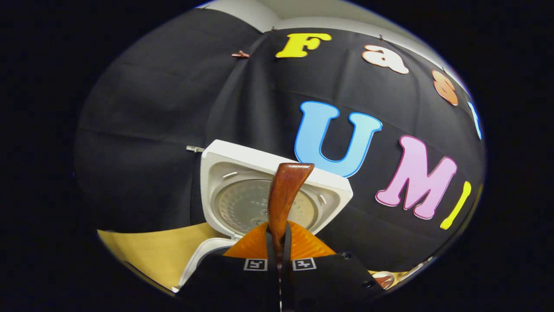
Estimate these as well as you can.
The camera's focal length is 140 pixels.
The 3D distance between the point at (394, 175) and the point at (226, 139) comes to 29.4in.
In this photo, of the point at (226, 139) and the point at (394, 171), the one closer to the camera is the point at (394, 171).
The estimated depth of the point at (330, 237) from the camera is 18.6in.
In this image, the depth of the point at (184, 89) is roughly 23.3in.
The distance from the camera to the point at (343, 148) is 18.7in.
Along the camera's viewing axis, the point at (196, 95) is 24.8in out.
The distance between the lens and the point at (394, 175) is 14.3in.
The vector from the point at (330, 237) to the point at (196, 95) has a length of 42.9in.
